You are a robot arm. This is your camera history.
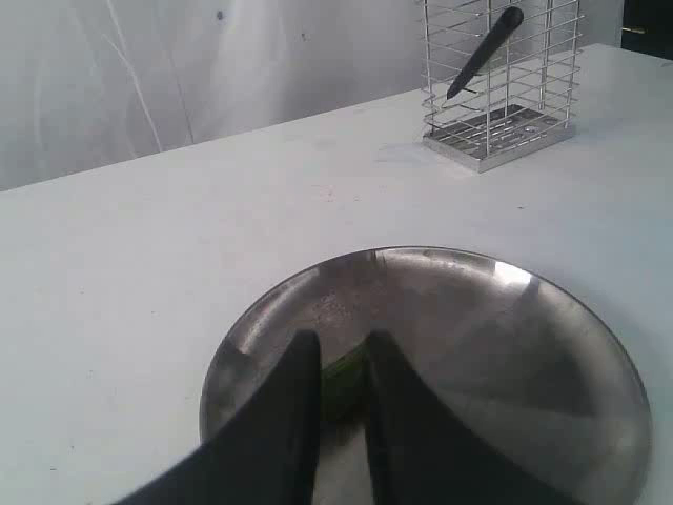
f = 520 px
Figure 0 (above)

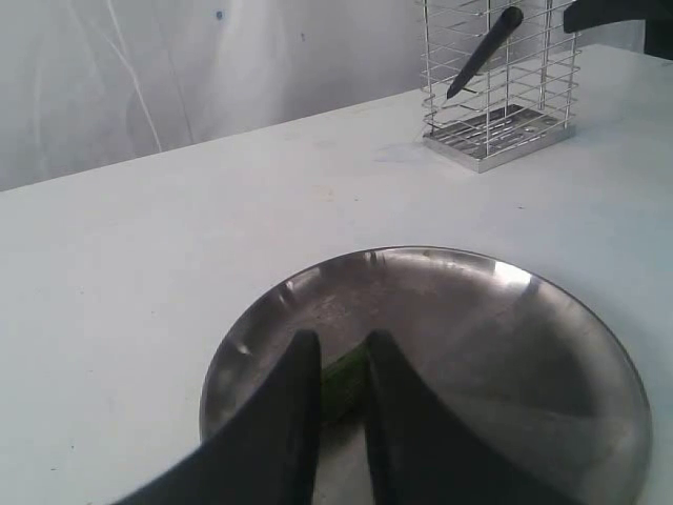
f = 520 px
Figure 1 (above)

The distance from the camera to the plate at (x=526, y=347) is 33.3 centimeters.
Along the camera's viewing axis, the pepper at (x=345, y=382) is 30.9 centimeters out.
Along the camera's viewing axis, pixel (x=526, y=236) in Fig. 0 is 44.4 centimeters out.
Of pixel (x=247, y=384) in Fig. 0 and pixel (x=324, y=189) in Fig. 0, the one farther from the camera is pixel (x=324, y=189) in Fig. 0.
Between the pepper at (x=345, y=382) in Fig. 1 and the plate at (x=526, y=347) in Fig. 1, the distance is 11.9 centimeters.
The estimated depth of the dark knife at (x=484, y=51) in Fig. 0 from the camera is 51.2 centimeters.
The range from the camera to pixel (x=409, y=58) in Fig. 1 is 82.2 centimeters.
